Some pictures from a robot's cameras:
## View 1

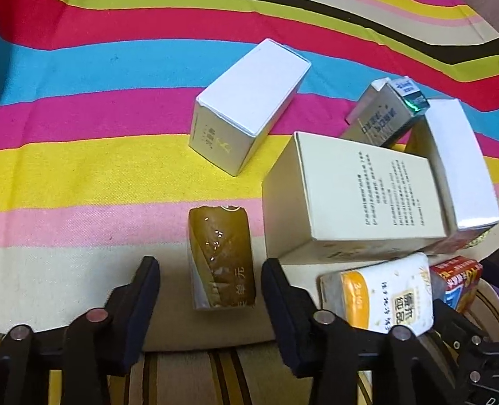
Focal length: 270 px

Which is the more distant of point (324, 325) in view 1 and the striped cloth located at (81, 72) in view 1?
The striped cloth located at (81, 72) in view 1
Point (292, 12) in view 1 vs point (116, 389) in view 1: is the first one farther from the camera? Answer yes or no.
Yes
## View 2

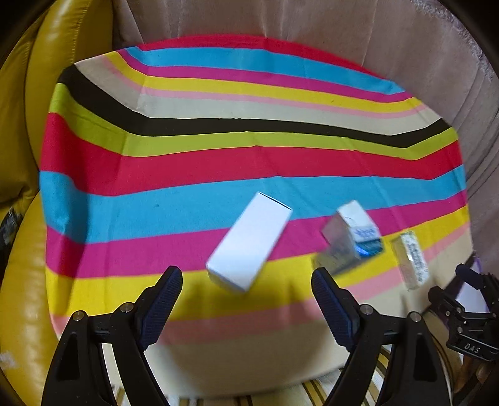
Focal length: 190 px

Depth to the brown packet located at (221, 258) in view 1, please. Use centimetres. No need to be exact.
11 cm
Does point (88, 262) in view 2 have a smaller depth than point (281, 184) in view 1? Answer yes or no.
No
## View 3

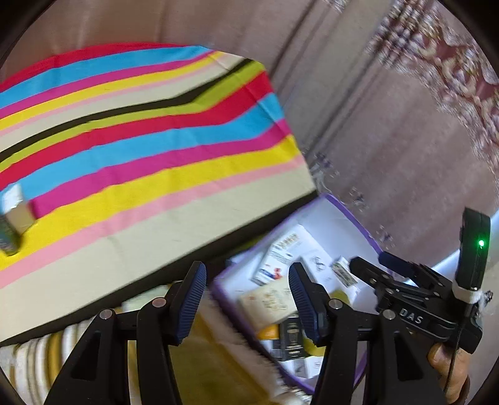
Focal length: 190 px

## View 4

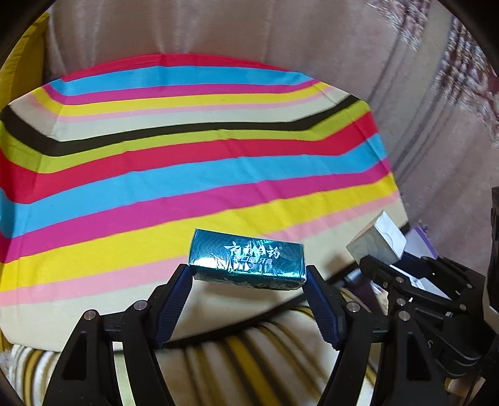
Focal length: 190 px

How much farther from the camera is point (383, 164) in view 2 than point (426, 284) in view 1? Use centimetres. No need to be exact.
17 cm
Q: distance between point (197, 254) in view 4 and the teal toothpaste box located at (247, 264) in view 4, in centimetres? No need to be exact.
3 cm
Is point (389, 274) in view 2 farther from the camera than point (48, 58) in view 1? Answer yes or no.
Yes
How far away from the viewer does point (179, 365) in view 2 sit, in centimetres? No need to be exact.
12 cm
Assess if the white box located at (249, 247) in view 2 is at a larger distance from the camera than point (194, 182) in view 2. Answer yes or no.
No
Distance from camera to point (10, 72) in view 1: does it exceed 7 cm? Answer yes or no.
Yes
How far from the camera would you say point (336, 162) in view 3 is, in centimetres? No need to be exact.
89 cm
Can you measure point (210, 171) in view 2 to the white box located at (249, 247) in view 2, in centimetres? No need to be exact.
13 cm
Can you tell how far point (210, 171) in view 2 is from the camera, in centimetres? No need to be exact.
24 cm
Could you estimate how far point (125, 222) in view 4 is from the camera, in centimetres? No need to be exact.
20 cm
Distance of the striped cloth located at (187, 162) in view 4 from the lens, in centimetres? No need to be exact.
29 cm
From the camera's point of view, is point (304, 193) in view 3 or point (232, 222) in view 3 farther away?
Point (304, 193) in view 3
